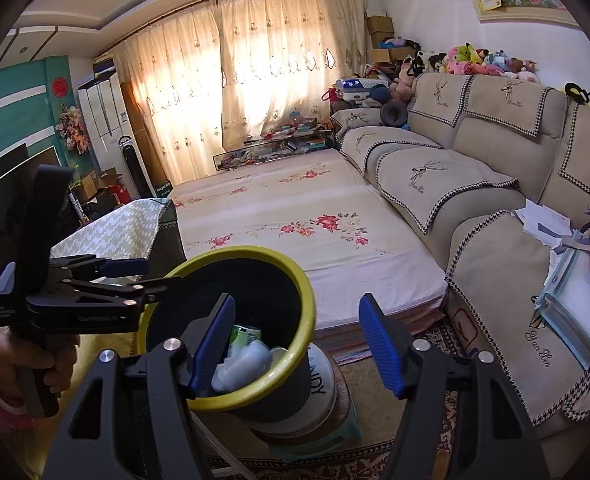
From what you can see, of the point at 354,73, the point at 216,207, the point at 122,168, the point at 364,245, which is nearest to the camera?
the point at 364,245

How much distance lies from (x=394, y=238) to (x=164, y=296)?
39.41 inches

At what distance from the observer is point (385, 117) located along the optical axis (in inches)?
65.50

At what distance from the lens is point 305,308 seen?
8.97 inches

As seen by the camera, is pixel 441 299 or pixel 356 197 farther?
pixel 356 197

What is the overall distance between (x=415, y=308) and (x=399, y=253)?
0.267 metres

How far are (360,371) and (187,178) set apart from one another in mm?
2760

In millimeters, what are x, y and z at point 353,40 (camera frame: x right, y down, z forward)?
(658, -2241, 1900)

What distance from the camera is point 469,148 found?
1.014 metres

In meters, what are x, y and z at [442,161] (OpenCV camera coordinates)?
(0.681, -0.361, 0.899)

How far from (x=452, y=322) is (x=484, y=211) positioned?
1.378 ft

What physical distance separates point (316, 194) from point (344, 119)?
83.6 centimetres

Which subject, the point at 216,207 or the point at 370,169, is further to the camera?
the point at 216,207

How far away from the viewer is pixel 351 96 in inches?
71.29

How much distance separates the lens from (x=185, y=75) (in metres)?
1.986

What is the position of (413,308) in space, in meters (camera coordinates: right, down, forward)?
(0.406, 0.234, 0.715)

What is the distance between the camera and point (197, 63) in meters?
1.928

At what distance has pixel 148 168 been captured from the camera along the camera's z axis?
2259 millimetres

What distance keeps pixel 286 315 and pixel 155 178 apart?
2747 mm

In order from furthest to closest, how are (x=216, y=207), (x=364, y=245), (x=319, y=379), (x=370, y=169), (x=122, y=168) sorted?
(x=122, y=168)
(x=216, y=207)
(x=370, y=169)
(x=364, y=245)
(x=319, y=379)

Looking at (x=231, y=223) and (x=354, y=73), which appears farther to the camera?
(x=354, y=73)

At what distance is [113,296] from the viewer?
122 millimetres

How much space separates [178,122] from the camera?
7.492ft
